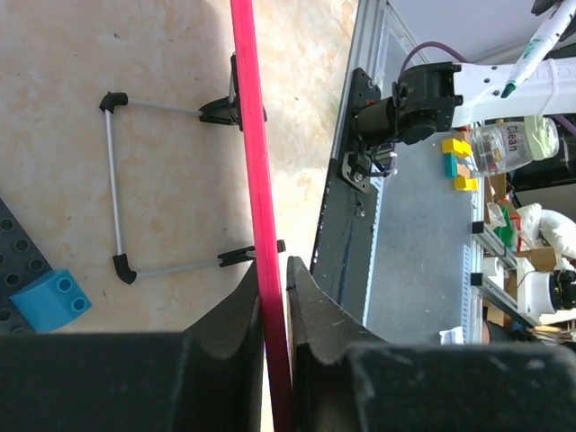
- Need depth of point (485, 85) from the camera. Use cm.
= 46.7
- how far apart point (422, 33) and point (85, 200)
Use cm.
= 75.6
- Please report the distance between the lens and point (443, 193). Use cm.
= 81.5
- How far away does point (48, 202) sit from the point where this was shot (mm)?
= 279
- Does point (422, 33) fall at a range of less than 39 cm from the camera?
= no
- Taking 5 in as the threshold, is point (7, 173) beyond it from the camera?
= yes
